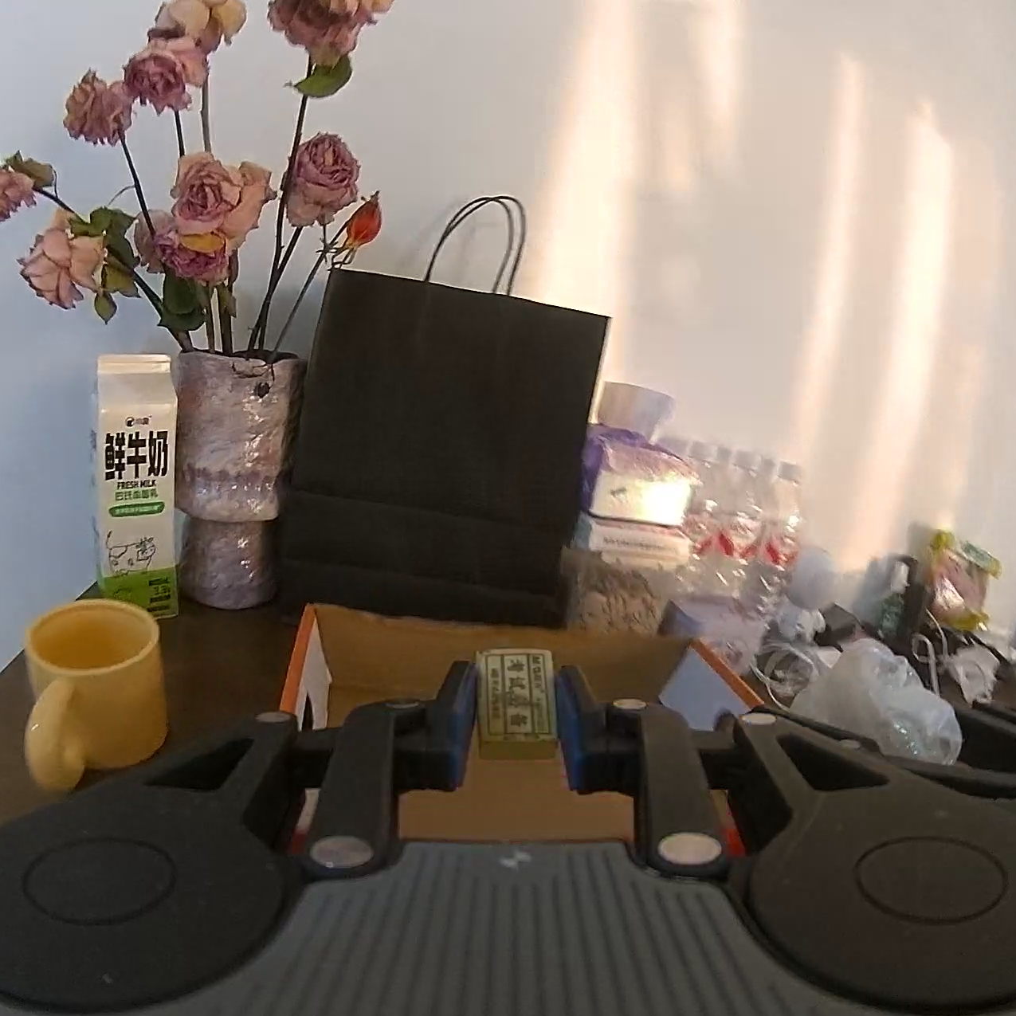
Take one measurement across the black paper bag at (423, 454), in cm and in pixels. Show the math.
True span ≈ 25.9 cm
Opposite edges: (295, 434), (582, 479)
Apparent span = √((582 − 295)² + (479 − 434)²) = 291 px
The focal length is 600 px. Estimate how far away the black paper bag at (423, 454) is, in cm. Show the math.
Depth = focal length × true span ÷ apparent span = 600 × 25.9 ÷ 291 = 53.4 cm
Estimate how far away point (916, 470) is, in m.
0.738
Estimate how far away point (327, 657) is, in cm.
43.9
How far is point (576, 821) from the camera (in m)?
0.358
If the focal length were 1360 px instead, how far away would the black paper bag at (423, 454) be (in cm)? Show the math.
Depth = focal length × true span ÷ apparent span = 1360 × 25.9 ÷ 291 = 121.0 cm
